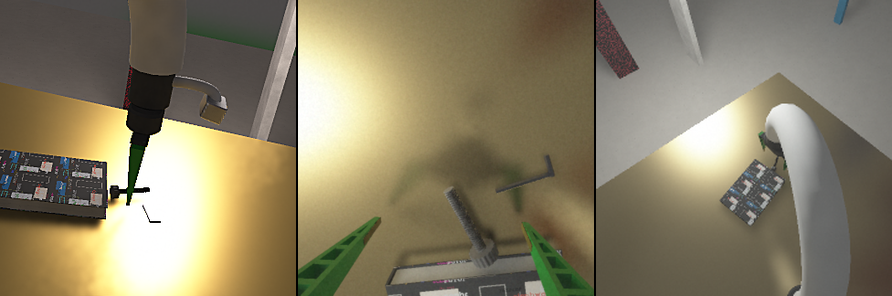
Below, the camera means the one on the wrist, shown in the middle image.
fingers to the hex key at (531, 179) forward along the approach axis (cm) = 0.6
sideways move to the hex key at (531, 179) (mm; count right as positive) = 53
